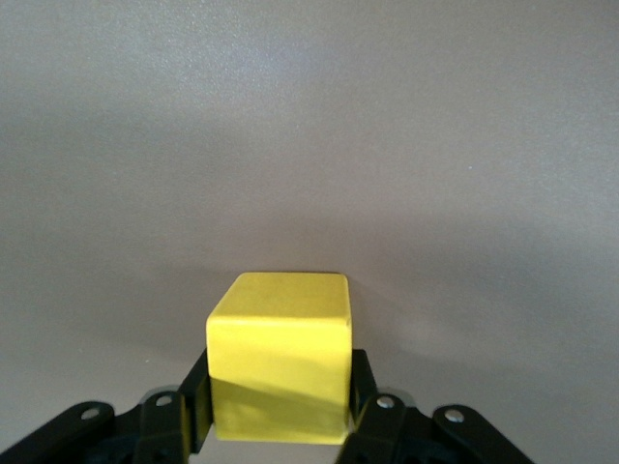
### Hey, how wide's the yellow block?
The yellow block measures 0.048 metres across.

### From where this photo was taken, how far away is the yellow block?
From the viewpoint of this photo, the yellow block is 0.123 metres away.

